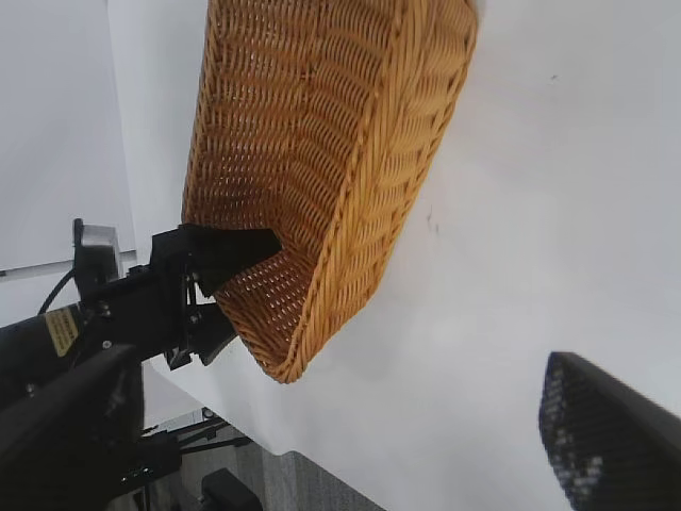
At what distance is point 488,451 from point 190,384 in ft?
1.591

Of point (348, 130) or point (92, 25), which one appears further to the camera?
point (92, 25)

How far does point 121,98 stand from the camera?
77.6cm

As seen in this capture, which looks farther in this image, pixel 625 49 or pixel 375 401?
pixel 375 401

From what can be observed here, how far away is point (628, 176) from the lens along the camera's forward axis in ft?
0.856

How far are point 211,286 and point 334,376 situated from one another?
14.5 cm

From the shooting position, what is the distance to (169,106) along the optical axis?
65.6cm

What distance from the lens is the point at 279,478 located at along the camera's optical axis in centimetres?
207.4

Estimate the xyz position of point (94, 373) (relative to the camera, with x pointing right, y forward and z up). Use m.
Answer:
(-0.046, 0.101, -0.024)

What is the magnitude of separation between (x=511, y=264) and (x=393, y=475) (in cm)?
20.9

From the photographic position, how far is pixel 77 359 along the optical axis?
1.088 feet

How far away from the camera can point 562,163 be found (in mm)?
284

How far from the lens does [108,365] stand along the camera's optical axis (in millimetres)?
105

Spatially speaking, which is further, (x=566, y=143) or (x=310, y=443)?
(x=310, y=443)

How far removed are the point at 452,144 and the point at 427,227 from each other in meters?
0.057

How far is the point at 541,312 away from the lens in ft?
0.997

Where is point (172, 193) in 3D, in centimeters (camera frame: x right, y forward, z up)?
(-21.4, 68.5, 6.3)

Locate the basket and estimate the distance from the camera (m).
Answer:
(319, 160), 0.416 m
